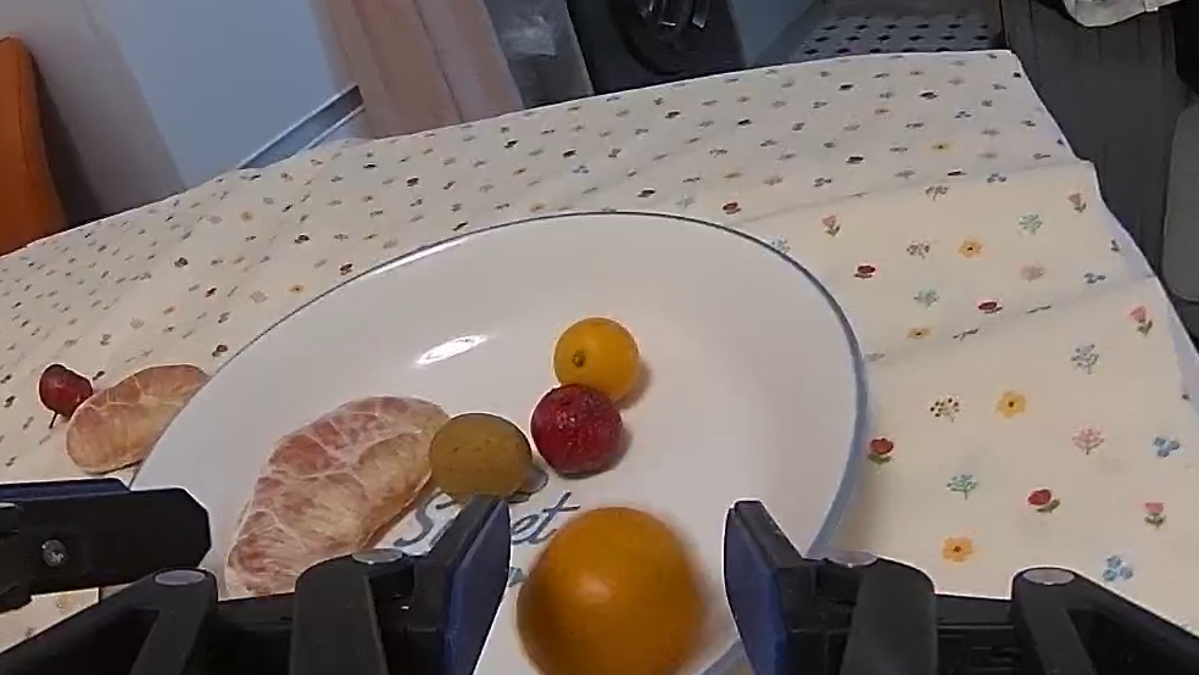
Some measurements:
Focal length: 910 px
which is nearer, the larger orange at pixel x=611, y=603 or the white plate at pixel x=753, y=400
The larger orange.
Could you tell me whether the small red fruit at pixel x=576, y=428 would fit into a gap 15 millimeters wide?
Nope.
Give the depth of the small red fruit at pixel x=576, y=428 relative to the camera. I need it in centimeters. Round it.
Approx. 24 centimeters.
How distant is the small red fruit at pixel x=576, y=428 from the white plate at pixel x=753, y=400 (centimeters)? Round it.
Approx. 5 centimeters.
